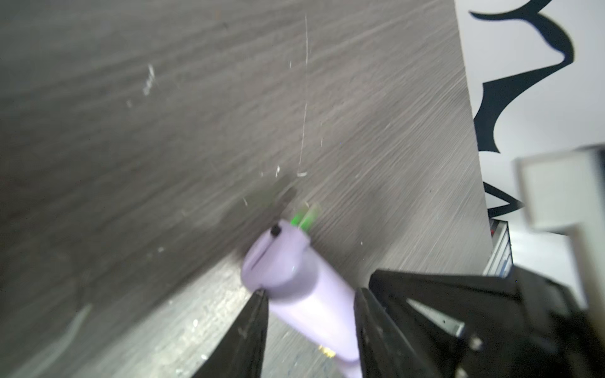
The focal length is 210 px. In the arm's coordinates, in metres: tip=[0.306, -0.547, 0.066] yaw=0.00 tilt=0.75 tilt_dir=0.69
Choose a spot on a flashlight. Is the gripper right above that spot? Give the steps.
Flashlight: at (307, 294)
Going straight down, the gripper lands at: (302, 296)
Error right in the picture: about 0.002 m
Error up in the picture: about 0.000 m
Picture right, in the arm's axes = (cos(yaw), sin(yaw)) = (cos(0.00), sin(0.00)) = (1.000, 0.000)
Picture up, in the arm's axes = (-sin(yaw), cos(yaw)) = (0.000, 1.000)
Move = error right * picture right + error up * picture up = 0.002 * (1.000, 0.000) + 0.000 * (0.000, 1.000) = (0.002, 0.000) m
Goal = tip + move = (0.306, -0.547) + (0.002, 0.000) = (0.308, -0.547) m
Distance to move = sqrt(0.002^2 + 0.000^2) = 0.002 m
Lined up (within 0.02 m)? 0.002 < 0.02, so yes
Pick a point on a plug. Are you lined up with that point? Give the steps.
Plug: at (306, 275)
Going straight down, the gripper lands at: (302, 296)
Error right in the picture: about 0.004 m
Error up in the picture: about 0.007 m
Picture right, in the arm's axes = (cos(yaw), sin(yaw)) = (cos(0.00), sin(0.00)) = (1.000, 0.000)
Picture up, in the arm's axes = (-sin(yaw), cos(yaw)) = (0.000, 1.000)
Move = error right * picture right + error up * picture up = 0.004 * (1.000, 0.000) + 0.007 * (0.000, 1.000) = (0.004, 0.007) m
Goal = tip + move = (0.306, -0.547) + (0.004, 0.007) = (0.310, -0.540) m
Distance to move = sqrt(0.004^2 + 0.007^2) = 0.008 m
Lined up (within 0.02 m)? 0.008 < 0.02, so yes
